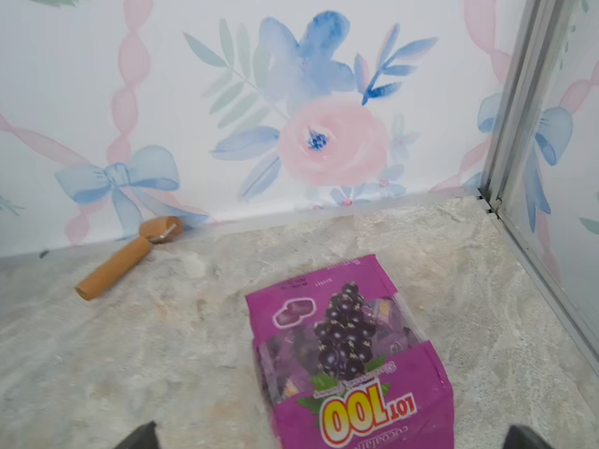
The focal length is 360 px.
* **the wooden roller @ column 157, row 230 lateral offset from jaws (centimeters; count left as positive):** 23.8
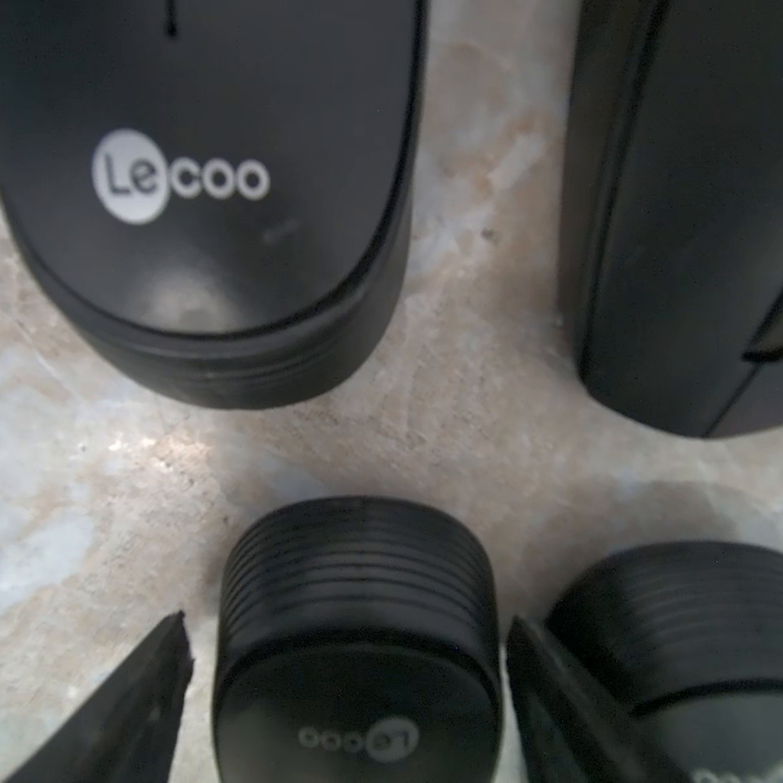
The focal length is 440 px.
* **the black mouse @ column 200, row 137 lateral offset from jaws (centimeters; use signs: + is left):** 2.0
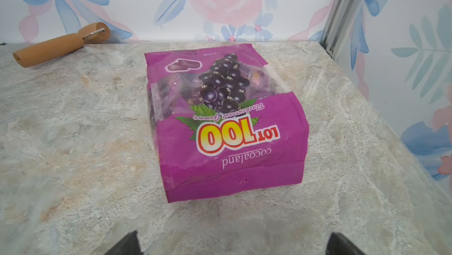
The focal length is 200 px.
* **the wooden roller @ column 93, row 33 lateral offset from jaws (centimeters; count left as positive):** 25.1
